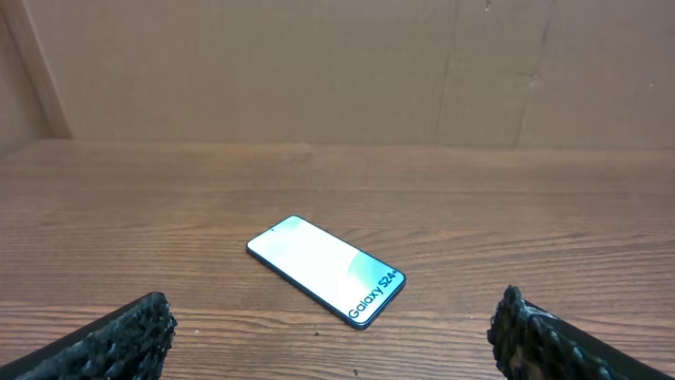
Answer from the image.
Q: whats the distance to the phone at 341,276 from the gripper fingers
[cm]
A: 23.9
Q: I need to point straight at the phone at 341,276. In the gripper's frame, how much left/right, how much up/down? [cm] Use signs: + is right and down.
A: [0.3, 14.6]
